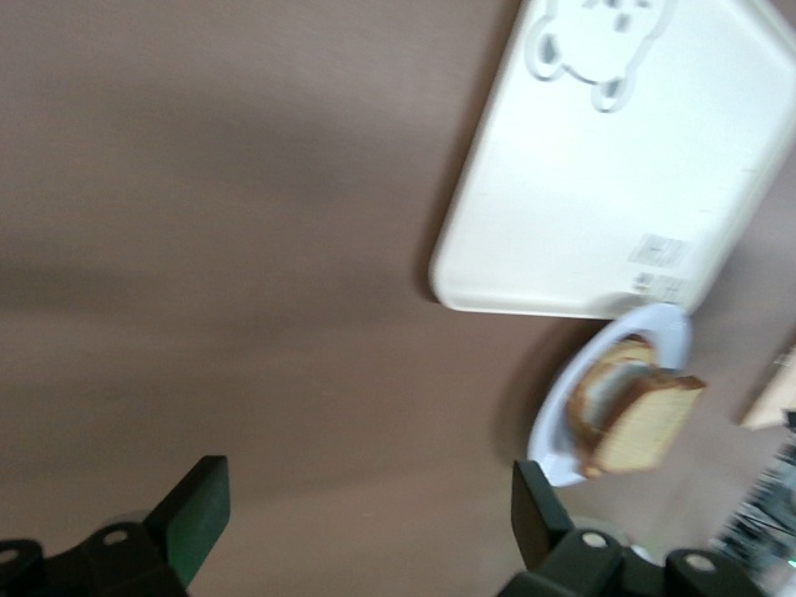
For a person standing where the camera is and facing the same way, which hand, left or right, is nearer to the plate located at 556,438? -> right
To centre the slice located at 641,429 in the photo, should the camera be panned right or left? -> right
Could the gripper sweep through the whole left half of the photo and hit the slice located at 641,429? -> no
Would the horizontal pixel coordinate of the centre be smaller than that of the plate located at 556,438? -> yes
